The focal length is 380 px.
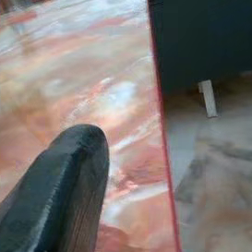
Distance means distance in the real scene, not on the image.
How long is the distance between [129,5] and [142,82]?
1.009 feet

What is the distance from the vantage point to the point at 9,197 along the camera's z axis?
0.07 metres

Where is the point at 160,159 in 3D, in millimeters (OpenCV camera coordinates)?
(19, 19, 210)

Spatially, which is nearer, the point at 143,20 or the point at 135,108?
the point at 135,108

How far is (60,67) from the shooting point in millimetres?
414

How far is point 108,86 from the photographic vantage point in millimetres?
328

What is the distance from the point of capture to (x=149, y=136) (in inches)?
9.26

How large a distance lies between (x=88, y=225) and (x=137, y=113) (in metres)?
0.20

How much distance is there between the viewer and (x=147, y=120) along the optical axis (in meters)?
0.25

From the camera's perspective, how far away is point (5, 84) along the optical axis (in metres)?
0.42

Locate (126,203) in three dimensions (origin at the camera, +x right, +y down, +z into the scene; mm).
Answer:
(0, 39, 185)

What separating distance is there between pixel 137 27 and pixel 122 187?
1.026 ft

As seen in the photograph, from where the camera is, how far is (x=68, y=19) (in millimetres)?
630

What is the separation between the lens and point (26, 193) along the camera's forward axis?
64 millimetres

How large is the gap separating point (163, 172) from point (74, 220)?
0.453 ft

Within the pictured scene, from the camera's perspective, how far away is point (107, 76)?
13.64 inches

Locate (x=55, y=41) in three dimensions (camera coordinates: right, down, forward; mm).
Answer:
(-97, -117, 527)

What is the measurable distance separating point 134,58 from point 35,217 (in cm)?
32.3
